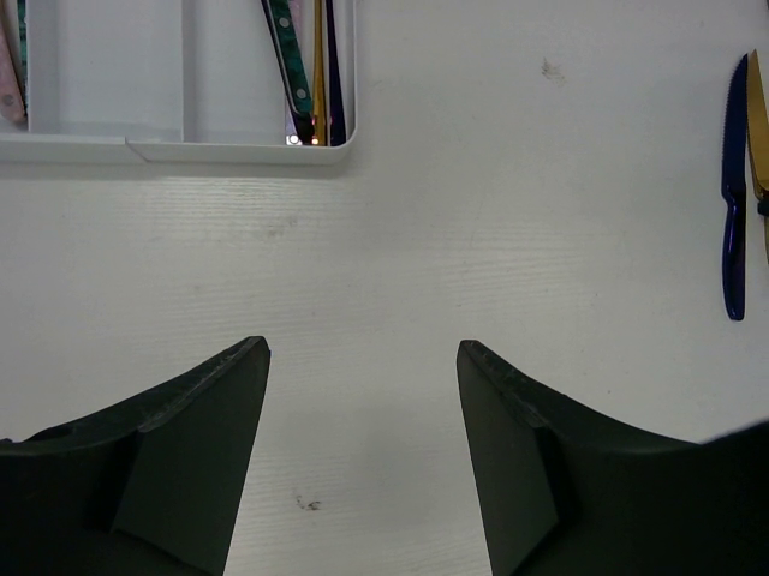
Which side of centre, left or right, is the only one the part of the white tray @ (x=182, y=150) is present in?
[A] right
[B] left

B

If a right-to-left scan line sweeps across the photo, does it pass the gripper before or after the teal-handled utensil @ (x=288, y=60)?
[A] after
[B] before

B

